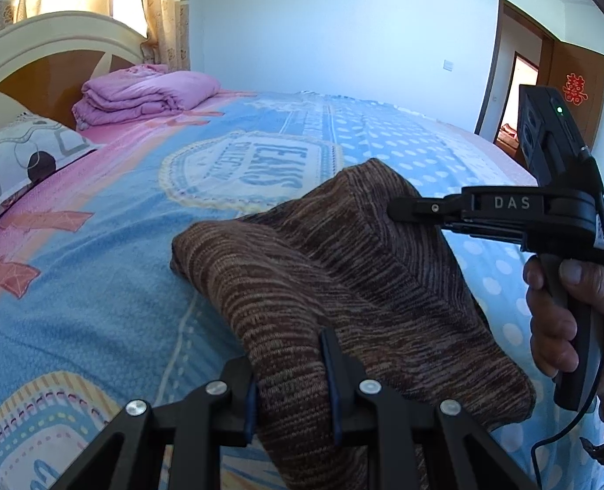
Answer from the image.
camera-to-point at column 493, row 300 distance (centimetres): 25
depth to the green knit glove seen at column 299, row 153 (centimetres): Not in frame
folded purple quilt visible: Yes
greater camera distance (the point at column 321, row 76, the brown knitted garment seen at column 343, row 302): point at column 321, row 76
